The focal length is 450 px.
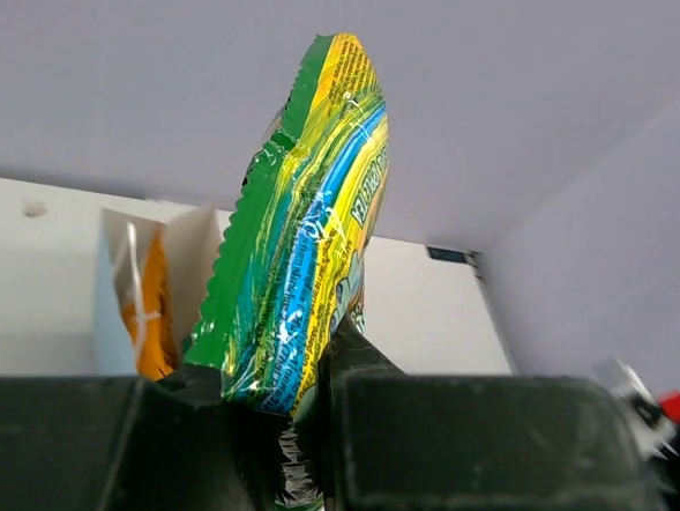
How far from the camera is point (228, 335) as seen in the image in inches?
3.14

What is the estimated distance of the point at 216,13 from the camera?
0.508 meters

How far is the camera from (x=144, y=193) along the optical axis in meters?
0.731

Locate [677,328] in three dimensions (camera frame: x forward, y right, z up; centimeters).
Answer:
(70.4, 51.2, -11.1)

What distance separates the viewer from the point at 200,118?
62.7cm

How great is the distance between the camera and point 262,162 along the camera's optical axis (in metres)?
0.097

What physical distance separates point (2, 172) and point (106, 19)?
31.5cm

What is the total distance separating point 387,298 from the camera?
84.8cm

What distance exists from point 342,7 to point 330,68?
0.480 metres

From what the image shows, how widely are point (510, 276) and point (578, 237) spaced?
169mm

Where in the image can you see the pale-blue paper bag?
(114, 318)

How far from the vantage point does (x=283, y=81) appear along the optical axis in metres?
0.599

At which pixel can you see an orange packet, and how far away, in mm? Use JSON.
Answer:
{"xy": [157, 309], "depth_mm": 369}

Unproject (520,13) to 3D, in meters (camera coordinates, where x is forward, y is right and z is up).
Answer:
(0.570, 0.225, 0.303)

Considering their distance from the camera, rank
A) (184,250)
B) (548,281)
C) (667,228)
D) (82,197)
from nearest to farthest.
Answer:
(184,250), (82,197), (667,228), (548,281)

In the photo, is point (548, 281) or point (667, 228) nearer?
point (667, 228)

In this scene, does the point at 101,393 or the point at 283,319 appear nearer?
the point at 101,393

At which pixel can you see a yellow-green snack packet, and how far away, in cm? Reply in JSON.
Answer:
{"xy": [307, 237], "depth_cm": 8.8}

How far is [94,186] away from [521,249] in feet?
2.701

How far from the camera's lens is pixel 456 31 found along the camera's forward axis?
57.8 cm
